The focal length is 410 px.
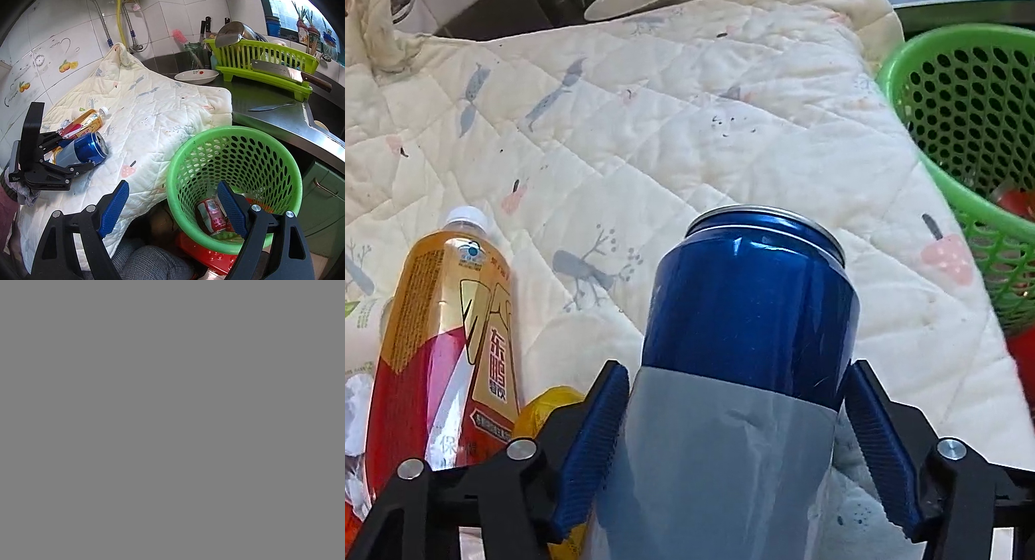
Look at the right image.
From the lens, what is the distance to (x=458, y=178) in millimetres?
321

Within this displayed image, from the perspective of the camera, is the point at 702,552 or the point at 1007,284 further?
the point at 1007,284

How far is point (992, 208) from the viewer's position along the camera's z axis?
17.8 cm

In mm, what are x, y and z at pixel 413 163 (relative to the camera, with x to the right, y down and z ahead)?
(-269, -106, 316)

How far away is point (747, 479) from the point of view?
8.0 centimetres

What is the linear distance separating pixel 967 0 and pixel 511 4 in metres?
0.610

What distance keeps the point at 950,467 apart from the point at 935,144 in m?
0.395

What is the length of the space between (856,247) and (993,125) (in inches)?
13.34

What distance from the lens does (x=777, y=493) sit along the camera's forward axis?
0.080m

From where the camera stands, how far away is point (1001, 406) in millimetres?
107

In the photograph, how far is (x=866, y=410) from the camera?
0.092m

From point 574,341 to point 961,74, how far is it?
0.399 metres

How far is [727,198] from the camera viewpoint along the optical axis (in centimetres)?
19.8

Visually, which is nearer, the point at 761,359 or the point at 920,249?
the point at 761,359

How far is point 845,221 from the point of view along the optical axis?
0.550ft

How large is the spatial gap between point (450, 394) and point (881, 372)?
15.6 cm

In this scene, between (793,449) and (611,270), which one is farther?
(611,270)

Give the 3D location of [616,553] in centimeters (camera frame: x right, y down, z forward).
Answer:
(-1.9, 6.4, 7.9)

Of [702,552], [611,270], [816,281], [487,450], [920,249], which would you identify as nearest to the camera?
[702,552]

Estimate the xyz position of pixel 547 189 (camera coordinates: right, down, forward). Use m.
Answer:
(-0.097, -0.060, 0.261)

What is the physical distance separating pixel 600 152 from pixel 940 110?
1.058 ft

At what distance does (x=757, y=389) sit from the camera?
8.7 centimetres

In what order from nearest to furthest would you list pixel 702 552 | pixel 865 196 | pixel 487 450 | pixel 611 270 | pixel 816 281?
pixel 702 552, pixel 816 281, pixel 487 450, pixel 865 196, pixel 611 270
